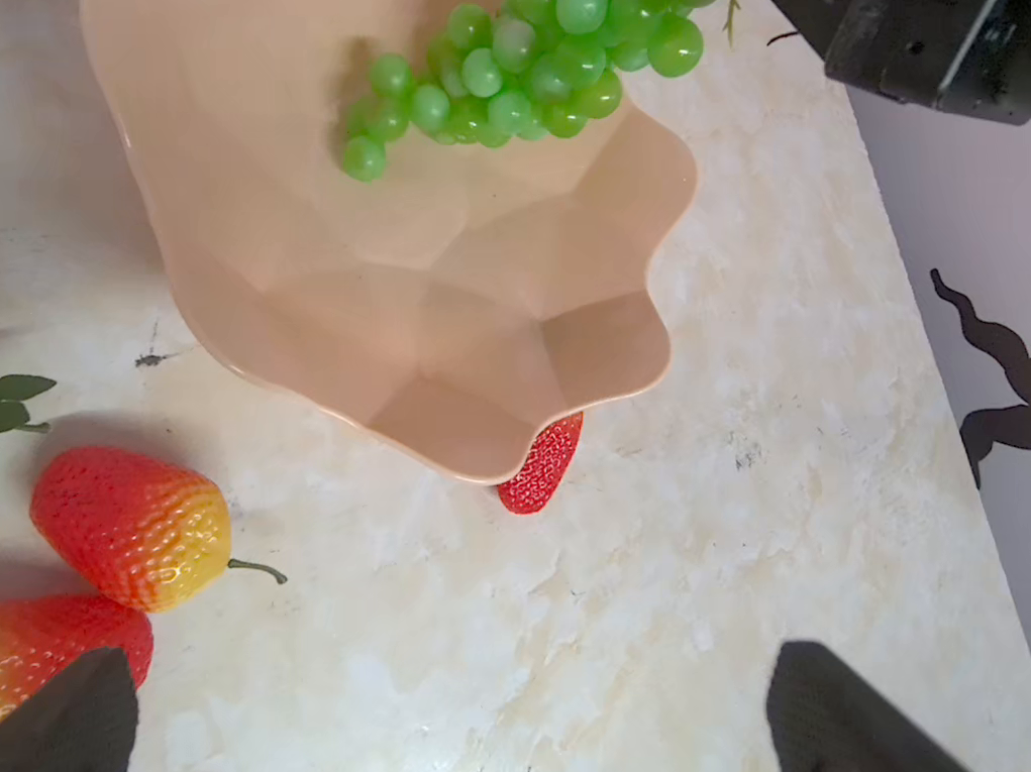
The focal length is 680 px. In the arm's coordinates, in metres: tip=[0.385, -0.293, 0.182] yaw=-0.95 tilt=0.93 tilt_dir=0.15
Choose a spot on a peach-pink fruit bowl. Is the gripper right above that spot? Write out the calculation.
Peach-pink fruit bowl: pixel (411, 311)
Where the gripper would land: (192, 608)
Error right in the picture ≈ 0.075 m
Error up in the picture ≈ 0.108 m
Picture right, in the arm's axes = (cos(yaw), sin(yaw)) = (cos(-0.95), sin(-0.95)) = (0.582, -0.813)
Picture up, in the arm's axes = (-sin(yaw), cos(yaw)) = (0.813, 0.582)
Move = error right × picture right + error up × picture up = 0.075 × (0.582, -0.813) + 0.108 × (0.813, 0.582) = (0.131, 0.002) m
Goal = tip + move = (0.385, -0.293) + (0.131, 0.002) = (0.516, -0.291) m
Distance to move = √(0.131² + 0.002²) = 0.131 m
Lined up (within 0.02 m)? 0.131 ≥ 0.02, so no
